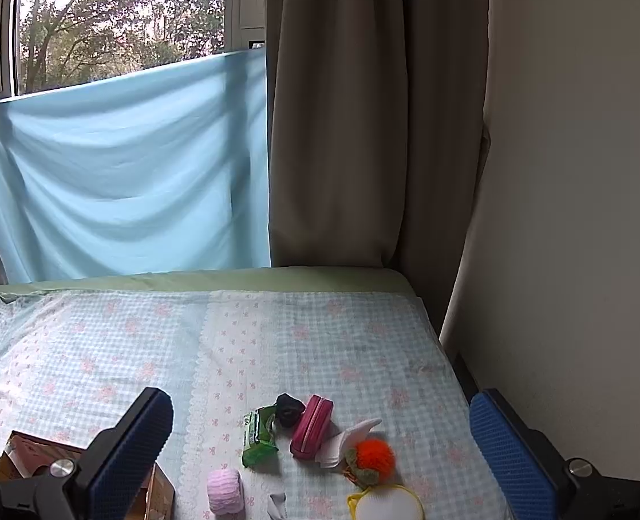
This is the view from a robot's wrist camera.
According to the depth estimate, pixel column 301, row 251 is 41 in from the camera.
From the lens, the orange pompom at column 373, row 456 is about 19 in away.
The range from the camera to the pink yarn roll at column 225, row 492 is 17 in.
